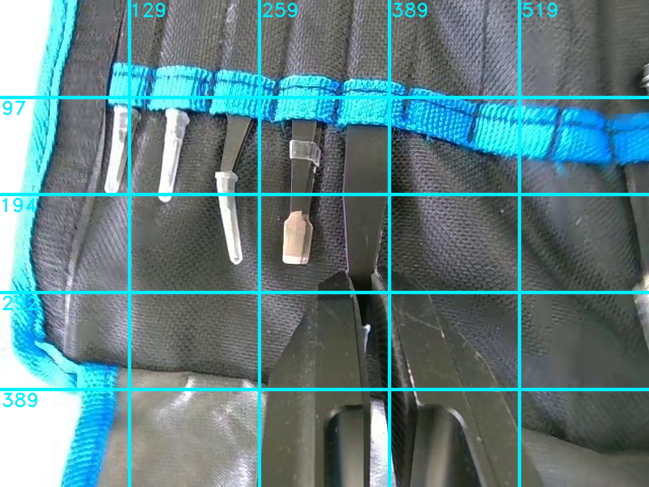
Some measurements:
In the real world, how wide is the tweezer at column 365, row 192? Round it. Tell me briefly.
Around 0.01 meters across.

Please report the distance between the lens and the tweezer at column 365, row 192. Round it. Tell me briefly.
That's 0.10 meters.

